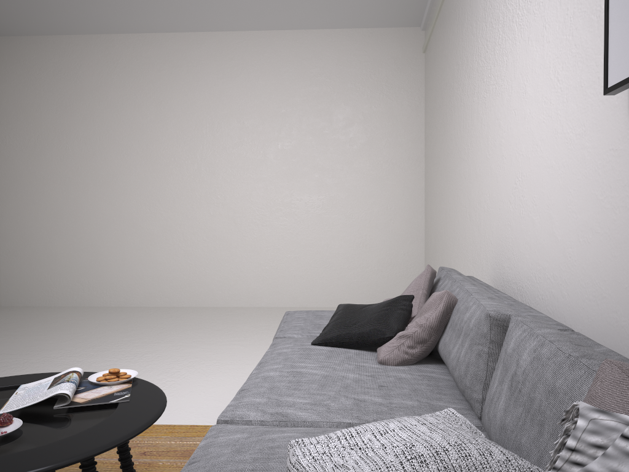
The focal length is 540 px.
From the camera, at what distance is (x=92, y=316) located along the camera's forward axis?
19.2ft

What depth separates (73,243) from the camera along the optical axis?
21.3 ft

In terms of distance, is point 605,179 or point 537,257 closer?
point 605,179

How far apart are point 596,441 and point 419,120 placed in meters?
5.90

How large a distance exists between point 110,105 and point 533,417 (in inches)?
253

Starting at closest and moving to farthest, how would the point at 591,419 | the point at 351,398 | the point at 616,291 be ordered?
1. the point at 591,419
2. the point at 616,291
3. the point at 351,398

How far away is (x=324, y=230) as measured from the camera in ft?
20.8

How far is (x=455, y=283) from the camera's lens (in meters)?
2.42

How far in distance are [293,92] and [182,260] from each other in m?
2.36

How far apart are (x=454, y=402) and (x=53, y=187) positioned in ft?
20.2

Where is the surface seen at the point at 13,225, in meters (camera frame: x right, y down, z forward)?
(-3.87, -0.13, 6.53)

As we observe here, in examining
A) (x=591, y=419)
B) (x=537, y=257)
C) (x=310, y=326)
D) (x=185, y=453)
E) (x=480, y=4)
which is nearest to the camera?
(x=591, y=419)

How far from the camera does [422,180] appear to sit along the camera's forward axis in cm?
626

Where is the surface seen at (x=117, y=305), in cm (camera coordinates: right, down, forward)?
(-261, 82, 649)

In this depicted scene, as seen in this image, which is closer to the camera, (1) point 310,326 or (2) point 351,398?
(2) point 351,398

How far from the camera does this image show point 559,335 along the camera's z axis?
1313mm

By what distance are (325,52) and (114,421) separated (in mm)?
5424

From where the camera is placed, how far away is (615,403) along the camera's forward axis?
2.10ft

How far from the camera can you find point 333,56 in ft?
20.6

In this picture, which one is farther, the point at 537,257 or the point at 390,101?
the point at 390,101

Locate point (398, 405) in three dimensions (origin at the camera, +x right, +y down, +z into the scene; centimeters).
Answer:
(20, 53, 171)

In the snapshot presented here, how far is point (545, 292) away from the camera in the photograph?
6.92 ft

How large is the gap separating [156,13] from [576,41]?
509 cm
